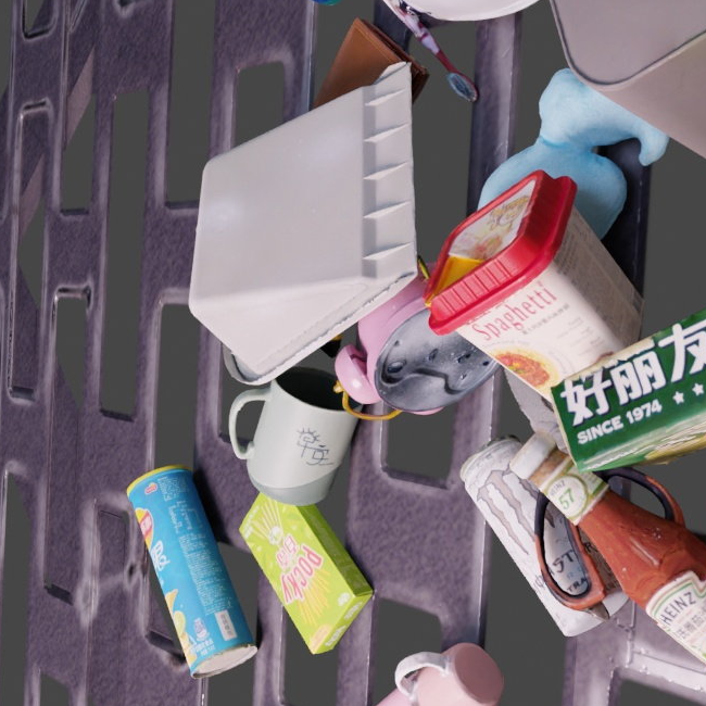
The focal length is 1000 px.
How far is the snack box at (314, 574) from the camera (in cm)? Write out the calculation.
Edge pixels: (259, 495), (342, 637)
Physical size ≈ 15.6 cm
Apparent size = √((342 - 259)² + (637 - 495)²) = 164 px
Depth = focal length × physical size / apparent size = 1000 × 15.6 / 164 = 95.1 cm
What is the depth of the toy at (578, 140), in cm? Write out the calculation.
Edge pixels: (567, 68), (479, 208)
Physical size ≈ 12.1 cm
Apparent size = √((567 - 479)² + (208 - 68)²) = 165 px
Depth = focal length × physical size / apparent size = 1000 × 12.1 / 165 = 73.3 cm
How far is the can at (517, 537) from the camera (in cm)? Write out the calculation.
Edge pixels: (480, 448), (600, 623)
Physical size ≈ 15.7 cm
Apparent size = √((600 - 480)² + (623 - 448)²) = 212 px
Depth = focal length × physical size / apparent size = 1000 × 15.7 / 212 = 74.1 cm
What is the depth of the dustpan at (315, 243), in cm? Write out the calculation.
Edge pixels: (406, 64), (240, 381)
Physical size ≈ 30.9 cm
Apparent size = √((406 - 240)² + (381 - 64)²) = 358 px
Depth = focal length × physical size / apparent size = 1000 × 30.9 / 358 = 86.3 cm
